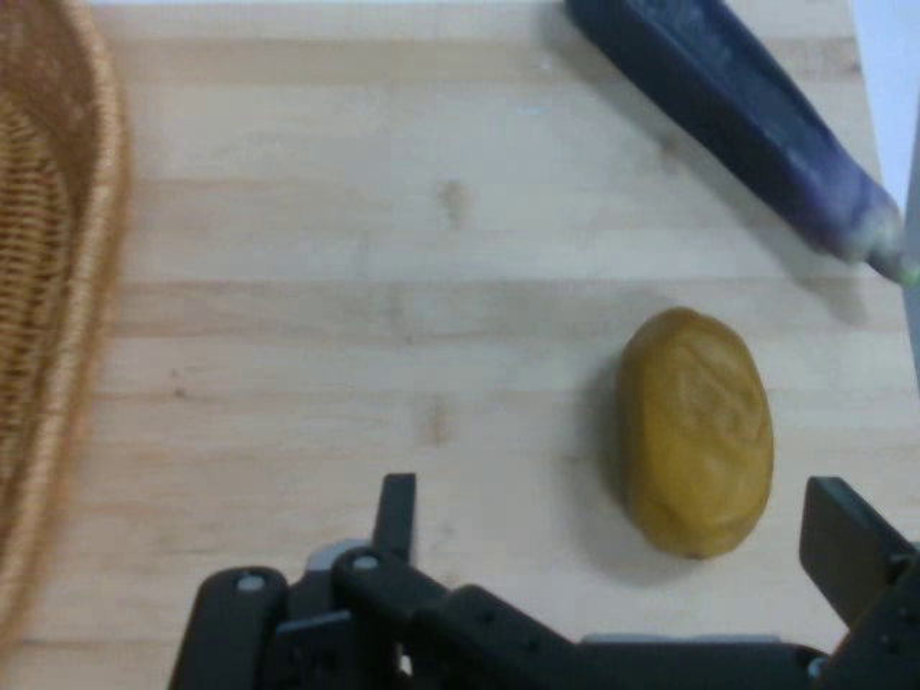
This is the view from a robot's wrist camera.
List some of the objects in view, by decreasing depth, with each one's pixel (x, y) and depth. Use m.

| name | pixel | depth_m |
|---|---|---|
| brown wicker basket | [63, 150] | 0.369 |
| purple eggplant | [696, 61] | 0.364 |
| yellow potato | [696, 421] | 0.294 |

